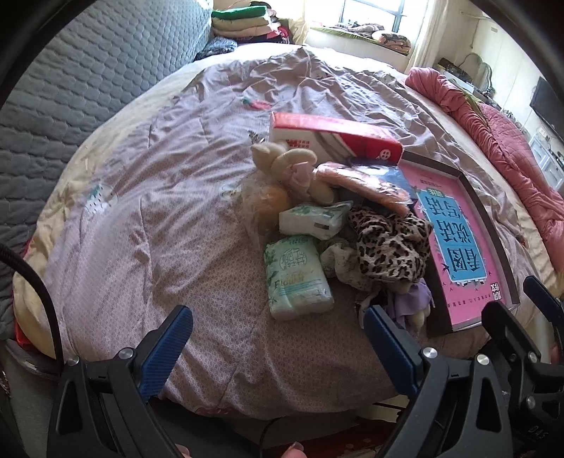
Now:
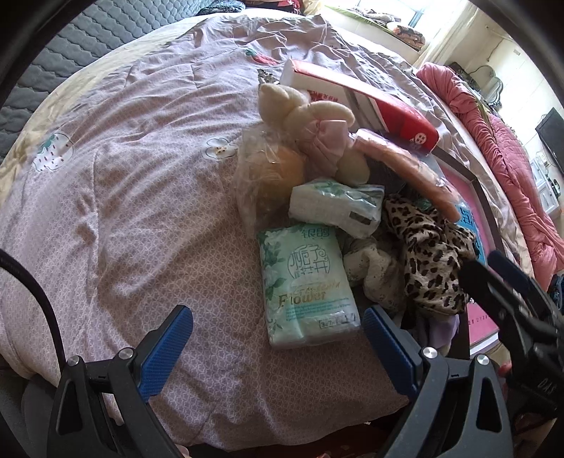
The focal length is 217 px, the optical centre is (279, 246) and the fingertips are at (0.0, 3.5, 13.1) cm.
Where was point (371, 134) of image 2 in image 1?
[328, 167]
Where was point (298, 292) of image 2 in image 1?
[286, 278]
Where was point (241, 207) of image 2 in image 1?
[249, 231]
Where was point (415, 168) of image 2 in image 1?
[361, 184]
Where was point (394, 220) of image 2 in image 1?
[353, 224]
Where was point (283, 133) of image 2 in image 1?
[272, 177]
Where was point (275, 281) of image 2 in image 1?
[272, 274]
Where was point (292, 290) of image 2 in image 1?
[282, 277]
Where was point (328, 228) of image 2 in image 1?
[306, 236]
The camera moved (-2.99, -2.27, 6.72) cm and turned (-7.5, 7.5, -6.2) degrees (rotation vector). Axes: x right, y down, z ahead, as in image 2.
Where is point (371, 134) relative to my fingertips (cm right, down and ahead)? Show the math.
Same point in image 1: (328, 167)
Lens distortion: too large to triangulate
Depth ≈ 12.2 cm
Right of the camera ≈ 6.1 cm
Down from the camera ≈ -7.5 cm
From the fingertips = (right, down, depth) − fingertips = (6.1, -7.5, 12.2) − (0.0, 3.5, 13.1) = (6.1, -11.0, -0.9) cm
Between the fingers? no
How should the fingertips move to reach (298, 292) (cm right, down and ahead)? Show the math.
Same point in image 1: (286, 278)
Lens distortion: small
Without the rotation = (286, 278) rotated by (7.5, -7.5, 6.2) degrees = (256, 248)
Shift in y = 248 − 292 = -44 px
Pixels from centre = 248 − 246 = 2 px
Depth = (focal length × move down − pixels from centre × move ahead) / shift = (217 × (-2.27) − 2 × 6.72) / (-44) = (-492.59 − 13.44) / (-44) = -506.03 / (-44) = 11.5 cm
Right of the camera = (x − centre x) × depth / focal length = (298 − 279) × 11.5 / 217 = 1.0 cm
Down from the camera = (y − centre y) × depth / focal length = (292 − 246) × 11.5 / 217 = 2.4 cm
From the fingertips = (right, down, depth) − fingertips = (1.0, 2.4, 11.5) − (0.0, 3.5, 13.1) = (1.0, -1.1, -1.6) cm
Between the fingers? maybe
